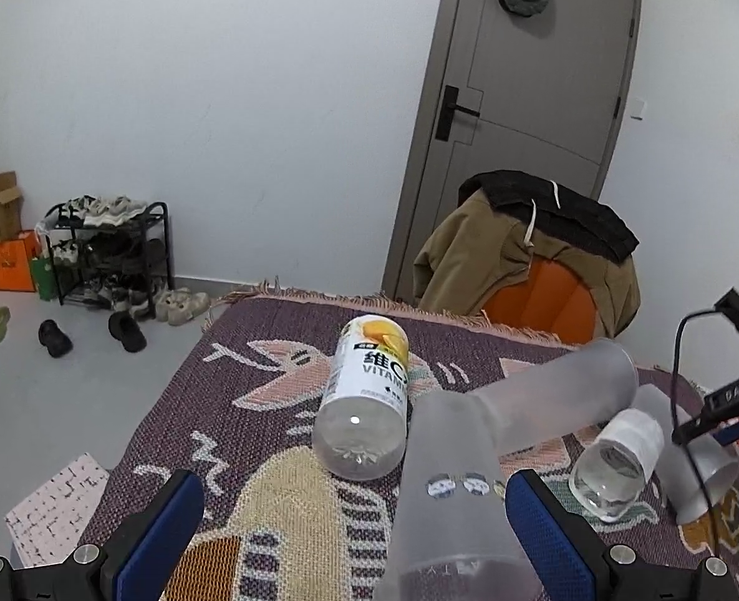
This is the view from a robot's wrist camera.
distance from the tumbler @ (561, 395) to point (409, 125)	138.5 centimetres
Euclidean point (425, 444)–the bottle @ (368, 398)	4.7 centimetres
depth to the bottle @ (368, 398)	23.9 centimetres
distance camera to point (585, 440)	32.1 centimetres
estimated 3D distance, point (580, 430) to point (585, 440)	1.3 centimetres
